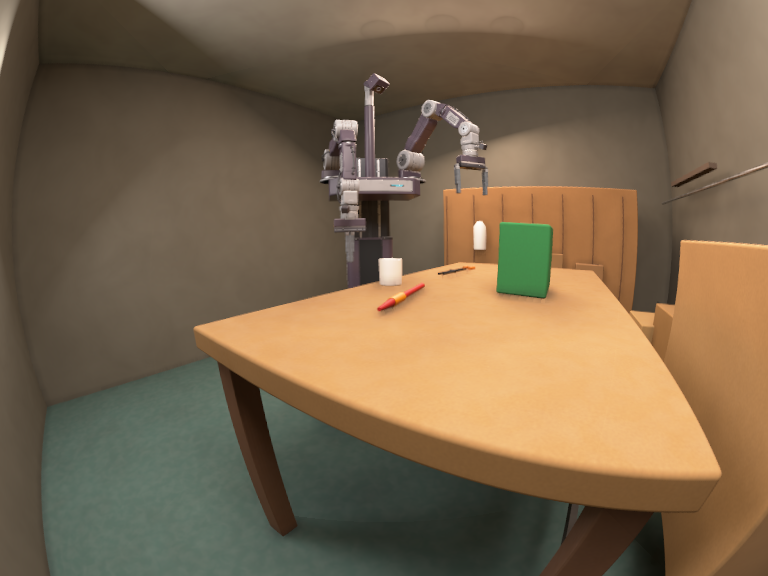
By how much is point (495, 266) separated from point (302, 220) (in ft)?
6.52

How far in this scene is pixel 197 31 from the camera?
3.695 feet

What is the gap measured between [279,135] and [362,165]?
1561mm

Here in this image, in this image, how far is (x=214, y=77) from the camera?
1.76 m

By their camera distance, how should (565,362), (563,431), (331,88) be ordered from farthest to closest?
(331,88) > (565,362) > (563,431)

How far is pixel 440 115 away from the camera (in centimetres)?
115.3

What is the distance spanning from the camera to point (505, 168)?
2.43 metres

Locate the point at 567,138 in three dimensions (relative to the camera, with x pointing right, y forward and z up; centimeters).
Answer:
(160.9, 204.1, 131.1)

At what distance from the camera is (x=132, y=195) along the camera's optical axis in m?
1.50

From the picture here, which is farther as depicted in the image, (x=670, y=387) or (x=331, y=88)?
(x=331, y=88)

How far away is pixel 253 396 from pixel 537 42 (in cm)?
255.3

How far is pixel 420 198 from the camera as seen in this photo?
296.6 cm

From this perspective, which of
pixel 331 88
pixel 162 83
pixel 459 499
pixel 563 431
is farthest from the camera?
pixel 331 88

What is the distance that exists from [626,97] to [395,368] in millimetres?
3020

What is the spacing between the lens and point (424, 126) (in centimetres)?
123.3

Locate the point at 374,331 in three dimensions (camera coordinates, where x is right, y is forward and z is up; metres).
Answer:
(-0.018, 0.571, -0.084)

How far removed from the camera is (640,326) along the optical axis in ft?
3.90

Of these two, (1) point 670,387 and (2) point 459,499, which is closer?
(1) point 670,387

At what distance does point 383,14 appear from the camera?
1298 millimetres

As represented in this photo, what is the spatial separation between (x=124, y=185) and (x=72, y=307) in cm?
90.8

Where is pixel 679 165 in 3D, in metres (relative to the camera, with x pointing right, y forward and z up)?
(2.266, 1.334, 0.939)

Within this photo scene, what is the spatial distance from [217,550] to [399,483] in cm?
71.3

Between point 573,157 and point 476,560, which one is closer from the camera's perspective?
point 476,560
